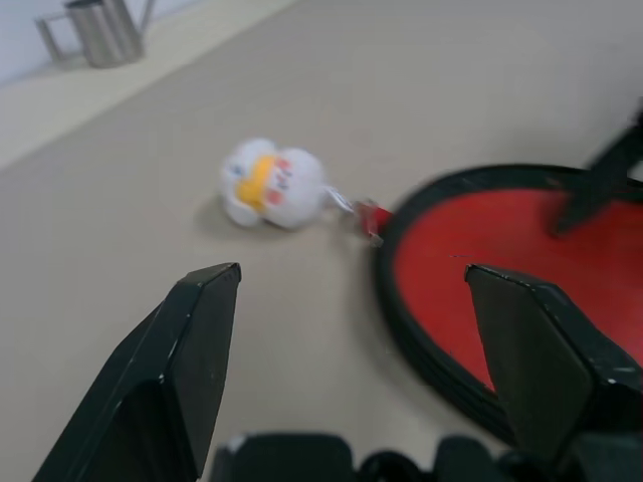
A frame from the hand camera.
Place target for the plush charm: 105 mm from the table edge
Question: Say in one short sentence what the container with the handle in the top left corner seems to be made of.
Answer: It seems to be made of metal.

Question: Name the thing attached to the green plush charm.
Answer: The plush charm is white, not green.

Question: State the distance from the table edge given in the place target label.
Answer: 105 mm

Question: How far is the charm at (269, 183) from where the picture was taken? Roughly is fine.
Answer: Its depth is about 0.23 m.

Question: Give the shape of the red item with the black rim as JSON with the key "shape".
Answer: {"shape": "round"}

